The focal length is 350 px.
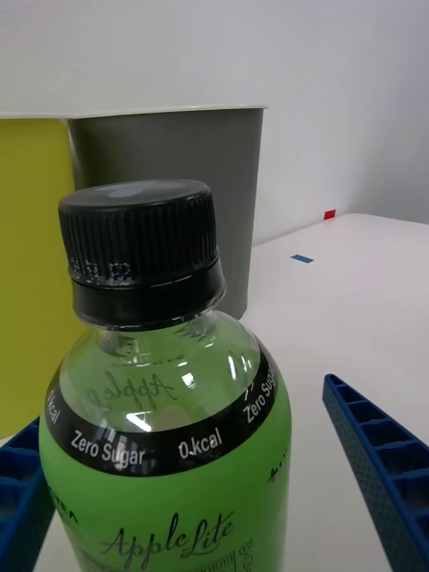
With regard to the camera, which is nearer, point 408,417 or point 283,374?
point 408,417

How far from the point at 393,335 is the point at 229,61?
17.10 inches

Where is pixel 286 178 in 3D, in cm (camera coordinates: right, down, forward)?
(13.6, -20.4, 65.2)

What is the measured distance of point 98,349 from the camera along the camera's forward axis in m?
0.08

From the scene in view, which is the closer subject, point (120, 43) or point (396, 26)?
point (120, 43)

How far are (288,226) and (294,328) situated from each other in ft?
1.16

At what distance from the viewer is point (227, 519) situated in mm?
70

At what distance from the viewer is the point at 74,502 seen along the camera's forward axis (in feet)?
0.22

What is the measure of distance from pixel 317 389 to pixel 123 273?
0.28 meters

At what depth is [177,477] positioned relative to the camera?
6.4 cm

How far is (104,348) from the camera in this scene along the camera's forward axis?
0.08 metres

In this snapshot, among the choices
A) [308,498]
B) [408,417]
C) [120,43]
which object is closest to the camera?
[308,498]

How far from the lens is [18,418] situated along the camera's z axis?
0.27 m

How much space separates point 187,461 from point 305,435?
225 millimetres

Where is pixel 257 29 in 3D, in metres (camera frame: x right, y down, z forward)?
(0.066, -0.383, 0.514)

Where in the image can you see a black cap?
(138, 234)

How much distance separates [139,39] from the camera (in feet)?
1.38

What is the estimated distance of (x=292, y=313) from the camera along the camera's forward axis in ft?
1.40
